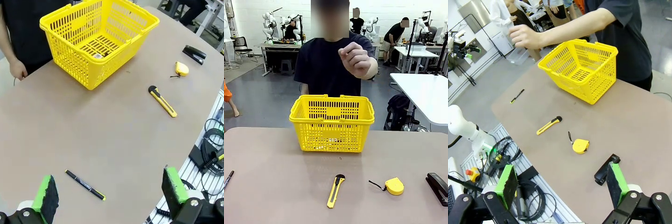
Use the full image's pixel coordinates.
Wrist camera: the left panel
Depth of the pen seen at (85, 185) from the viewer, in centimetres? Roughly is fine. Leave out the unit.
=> 50
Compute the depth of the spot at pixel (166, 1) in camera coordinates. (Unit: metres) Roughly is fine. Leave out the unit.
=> 2.99
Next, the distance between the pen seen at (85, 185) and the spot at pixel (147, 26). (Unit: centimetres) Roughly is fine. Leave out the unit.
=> 58
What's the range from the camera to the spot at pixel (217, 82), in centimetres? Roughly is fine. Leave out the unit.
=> 84
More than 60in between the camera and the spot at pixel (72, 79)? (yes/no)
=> no
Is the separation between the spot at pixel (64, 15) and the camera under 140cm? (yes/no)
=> yes
